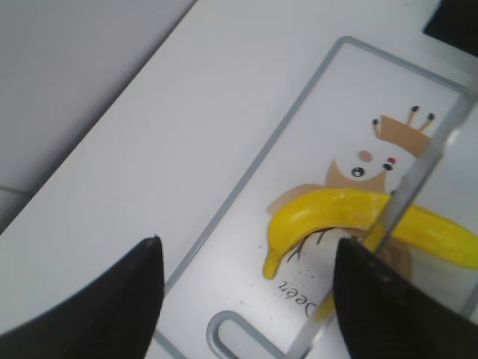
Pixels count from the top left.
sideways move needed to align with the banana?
right: 6.2 centimeters
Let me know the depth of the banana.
about 31.1 centimeters
